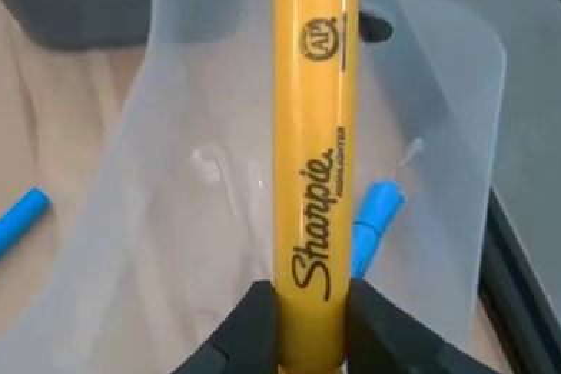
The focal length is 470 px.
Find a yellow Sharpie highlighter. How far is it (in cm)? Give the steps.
Location: (314, 68)
Opposite edges: (275, 177), (351, 177)
Size in the image = 351 - 275 = 76 px
True size ~ 1.6 cm
Distance = focal length * true size / size in the image = 470 * 1.6 / 76 = 9.9 cm
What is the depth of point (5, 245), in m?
0.213
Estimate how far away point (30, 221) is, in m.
0.219
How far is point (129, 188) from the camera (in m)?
0.234
